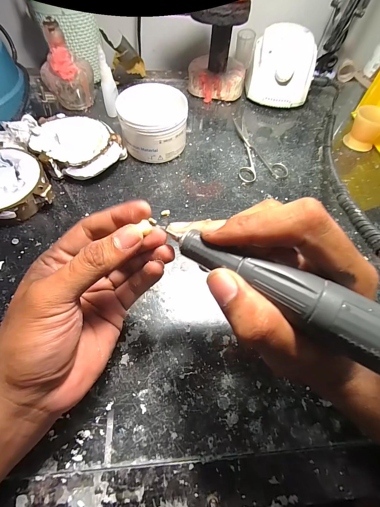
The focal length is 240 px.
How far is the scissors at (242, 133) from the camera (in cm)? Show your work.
Edges: (232, 119), (288, 174)
Physical size across the line of sight: about 12.0 cm
Size in pixels = sqrt((288 - 232)^2 + (174 - 119)^2) = 78 px
Distance from the camera = focal length * physical size / size in pixels = 240 * 12.0 / 78 = 36.9 cm
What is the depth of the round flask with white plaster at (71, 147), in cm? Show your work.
Edges: (28, 149), (125, 149)
Physical size across the line of sight: about 13.1 cm
Size in pixels = 125 - 28 = 97 px
Distance from the camera = focal length * physical size / size in pixels = 240 * 13.1 / 97 = 32.4 cm
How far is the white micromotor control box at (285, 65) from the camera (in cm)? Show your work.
Edges: (281, 22), (281, 108)
Physical size across the line of sight: about 14.9 cm
Size in pixels = 108 - 22 = 86 px
Distance from the camera = focal length * physical size / size in pixels = 240 * 14.9 / 86 = 41.6 cm
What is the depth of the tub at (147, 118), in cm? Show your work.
Edges: (151, 82), (151, 163)
Physical size across the line of sight: about 11.3 cm
Size in pixels = 163 - 82 = 81 px
Distance from the camera = focal length * physical size / size in pixels = 240 * 11.3 / 81 = 33.5 cm
